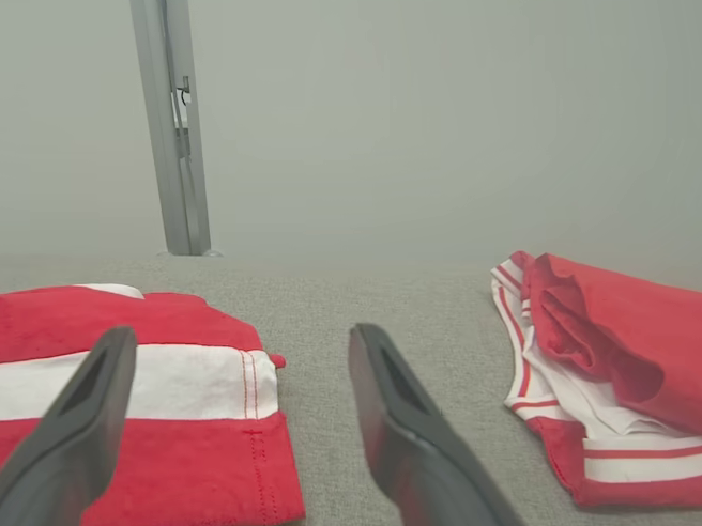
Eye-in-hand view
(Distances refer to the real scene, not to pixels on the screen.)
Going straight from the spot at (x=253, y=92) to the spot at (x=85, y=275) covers 0.390 m.
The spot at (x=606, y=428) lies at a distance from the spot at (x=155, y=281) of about 0.328 m.
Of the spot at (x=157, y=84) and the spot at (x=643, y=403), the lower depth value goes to the spot at (x=643, y=403).
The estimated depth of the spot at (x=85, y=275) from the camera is 0.428 m.
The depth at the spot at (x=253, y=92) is 0.717 m.
